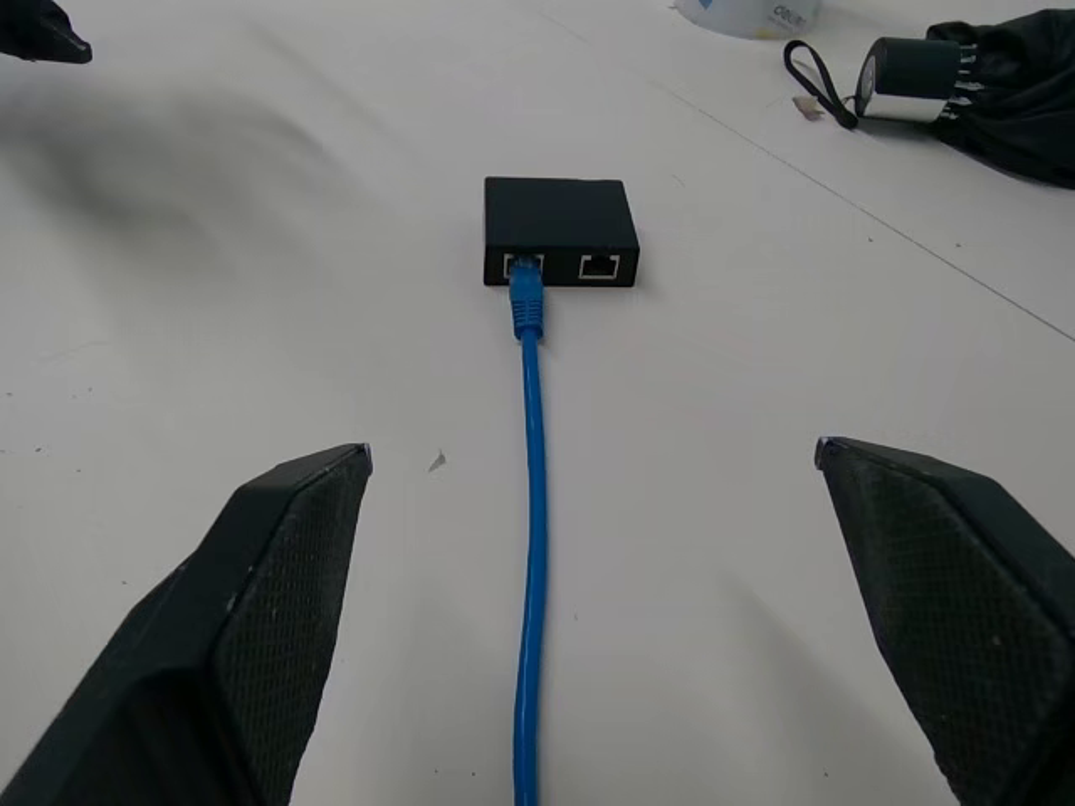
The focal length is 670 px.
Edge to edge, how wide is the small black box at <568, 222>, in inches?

2.0 inches.

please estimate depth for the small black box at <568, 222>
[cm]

23.6 centimeters.

